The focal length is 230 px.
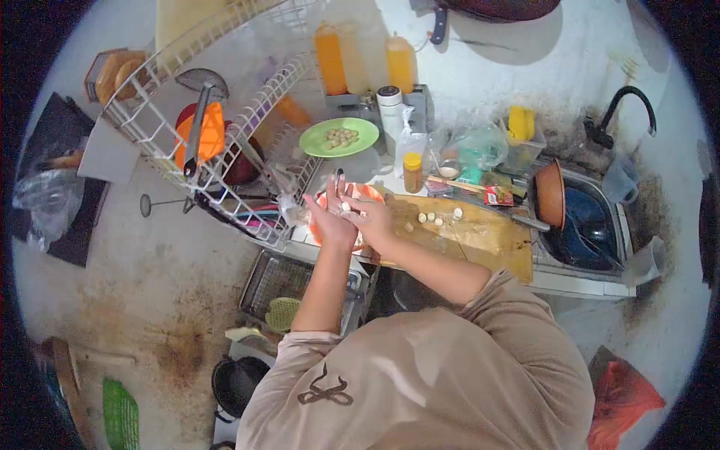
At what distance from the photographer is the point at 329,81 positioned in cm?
56.4

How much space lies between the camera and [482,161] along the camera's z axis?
515 millimetres

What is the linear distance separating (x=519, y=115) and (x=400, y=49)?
352 mm

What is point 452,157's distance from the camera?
0.61 metres

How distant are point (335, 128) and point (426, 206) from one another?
1.059 ft

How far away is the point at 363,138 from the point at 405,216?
0.731 ft

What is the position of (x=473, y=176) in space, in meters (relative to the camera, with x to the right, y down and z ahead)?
(0.309, -0.155, 0.596)

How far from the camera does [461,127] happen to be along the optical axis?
1.766 feet

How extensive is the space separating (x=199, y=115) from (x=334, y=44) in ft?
1.27

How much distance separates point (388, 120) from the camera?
0.58 m

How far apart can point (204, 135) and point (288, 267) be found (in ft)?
2.14

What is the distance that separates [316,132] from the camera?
583mm

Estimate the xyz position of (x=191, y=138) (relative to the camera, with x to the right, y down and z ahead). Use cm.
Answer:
(-27.1, -14.5, 26.2)

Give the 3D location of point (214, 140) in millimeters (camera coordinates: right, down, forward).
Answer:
(-270, -162, 325)

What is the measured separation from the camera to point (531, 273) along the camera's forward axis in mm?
443

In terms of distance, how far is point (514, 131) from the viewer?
484 millimetres

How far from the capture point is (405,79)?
0.52 m

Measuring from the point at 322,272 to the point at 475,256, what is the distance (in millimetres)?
343
